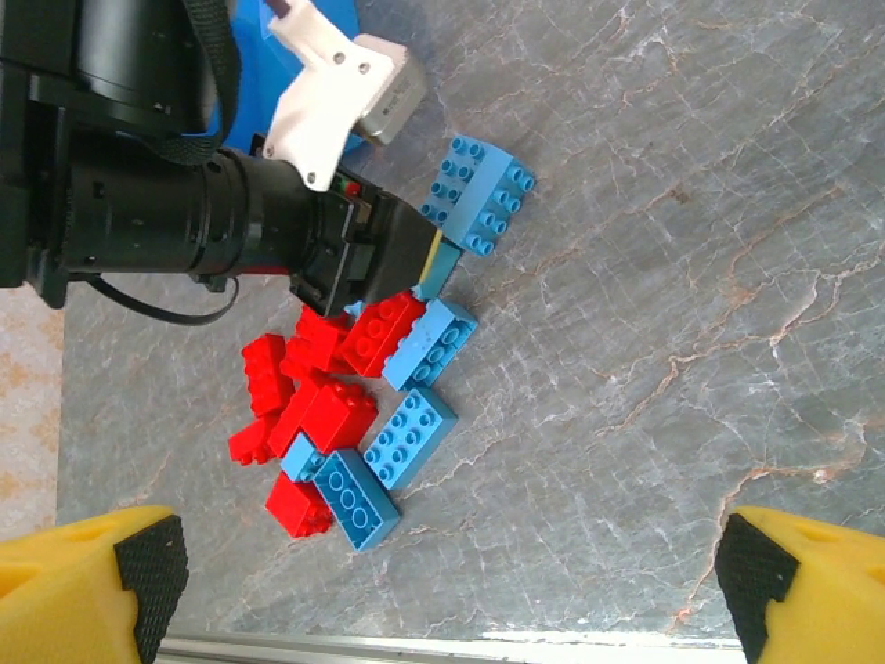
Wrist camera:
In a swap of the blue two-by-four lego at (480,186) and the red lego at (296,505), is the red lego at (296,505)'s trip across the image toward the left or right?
right

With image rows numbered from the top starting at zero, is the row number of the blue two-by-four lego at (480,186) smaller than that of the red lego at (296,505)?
yes

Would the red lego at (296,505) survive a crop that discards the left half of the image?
no

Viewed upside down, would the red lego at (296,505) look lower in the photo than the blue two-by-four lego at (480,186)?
no

